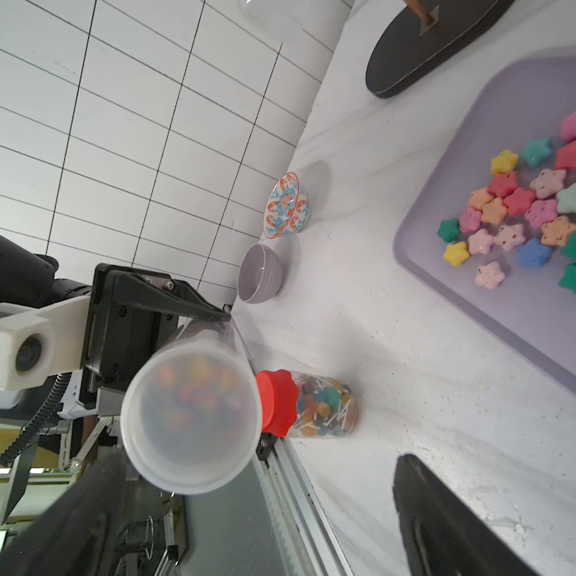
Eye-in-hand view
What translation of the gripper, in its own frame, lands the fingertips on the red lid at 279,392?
right 0.021 meters; down 0.172 meters; forward 0.213 meters
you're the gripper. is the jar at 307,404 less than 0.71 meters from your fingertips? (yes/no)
yes
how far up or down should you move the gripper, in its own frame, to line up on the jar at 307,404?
down 0.199 meters
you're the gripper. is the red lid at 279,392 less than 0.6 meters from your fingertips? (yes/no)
yes
